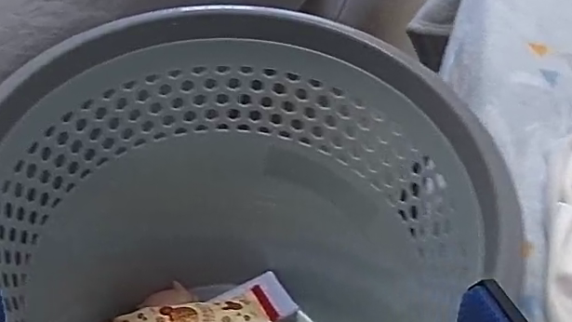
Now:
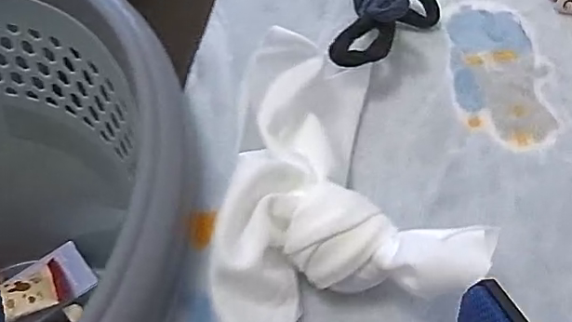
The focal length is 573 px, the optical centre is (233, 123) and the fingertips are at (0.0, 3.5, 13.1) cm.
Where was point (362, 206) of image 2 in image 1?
out of view
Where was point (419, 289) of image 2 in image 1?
out of view
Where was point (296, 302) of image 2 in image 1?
out of view
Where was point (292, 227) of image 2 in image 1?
out of view
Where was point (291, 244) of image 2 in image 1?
out of view
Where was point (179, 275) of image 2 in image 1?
[520, 280]
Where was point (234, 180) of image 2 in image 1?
[560, 219]
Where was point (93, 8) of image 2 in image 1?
[419, 80]
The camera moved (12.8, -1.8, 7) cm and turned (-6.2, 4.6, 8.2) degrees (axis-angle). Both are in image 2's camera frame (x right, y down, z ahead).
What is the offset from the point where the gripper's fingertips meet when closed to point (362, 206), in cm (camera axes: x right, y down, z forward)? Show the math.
Match in image 1: out of view, so can't triangulate
Estimated depth ≈ 15.8 cm
Right of the camera = (x - centre x) · depth / focal length = (362 - 233) · 15.8 / 573 = 3.6 cm
Down from the camera = (y - centre y) · depth / focal length = (206 - 123) · 15.8 / 573 = 2.3 cm
Offset = (right, down, depth) - fingertips = (3.6, 2.3, 15.8) - (0.0, 3.5, 13.1) = (3.6, -1.2, 2.7) cm
Would the fingertips close on that exact spot? no
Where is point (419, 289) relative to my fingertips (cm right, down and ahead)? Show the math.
Match in image 1: out of view, so can't triangulate
Estimated depth ≈ 14.4 cm
Right of the camera ≈ 5.0 cm
Down from the camera ≈ 4.5 cm
Offset = (right, down, depth) - fingertips = (5.0, 4.5, 14.4) - (0.0, 3.5, 13.1) = (5.0, 1.0, 1.3) cm
Would the fingertips close on that exact spot? no
